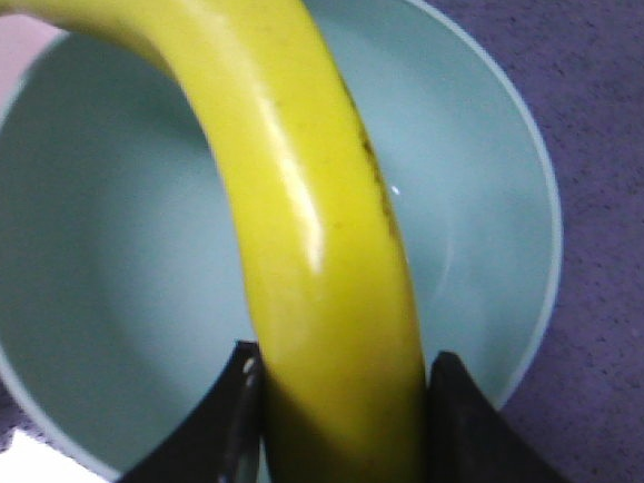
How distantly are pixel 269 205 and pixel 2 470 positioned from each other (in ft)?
0.668

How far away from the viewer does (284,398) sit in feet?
0.334

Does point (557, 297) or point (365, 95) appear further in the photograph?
point (557, 297)

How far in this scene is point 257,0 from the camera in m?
0.096

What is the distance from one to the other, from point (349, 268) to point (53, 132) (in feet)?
0.478

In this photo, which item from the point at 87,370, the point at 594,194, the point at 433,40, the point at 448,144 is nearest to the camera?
the point at 87,370

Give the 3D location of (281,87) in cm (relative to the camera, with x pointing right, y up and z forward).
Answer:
(-0.7, 2.7, 9.4)

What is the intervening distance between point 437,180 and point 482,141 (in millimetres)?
32

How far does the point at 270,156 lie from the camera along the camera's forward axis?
0.094 m

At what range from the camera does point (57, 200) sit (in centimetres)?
20.1

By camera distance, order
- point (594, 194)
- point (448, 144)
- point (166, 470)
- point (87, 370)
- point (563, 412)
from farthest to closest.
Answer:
point (594, 194)
point (563, 412)
point (448, 144)
point (87, 370)
point (166, 470)

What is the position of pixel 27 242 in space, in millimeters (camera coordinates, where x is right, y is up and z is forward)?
(-98, 0, 186)

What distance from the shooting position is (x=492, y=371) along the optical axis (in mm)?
187

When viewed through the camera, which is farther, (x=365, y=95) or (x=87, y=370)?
(x=365, y=95)

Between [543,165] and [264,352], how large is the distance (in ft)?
0.480

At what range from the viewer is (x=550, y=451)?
269 mm

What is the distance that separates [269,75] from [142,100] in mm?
146

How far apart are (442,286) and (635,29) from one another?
259 mm

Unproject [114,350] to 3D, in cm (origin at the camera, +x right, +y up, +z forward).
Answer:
(-7.7, -4.0, 20.4)

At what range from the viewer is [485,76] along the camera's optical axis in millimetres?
213

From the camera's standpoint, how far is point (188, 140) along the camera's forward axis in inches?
9.81

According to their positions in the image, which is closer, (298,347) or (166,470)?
(166,470)

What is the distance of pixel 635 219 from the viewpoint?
319 mm
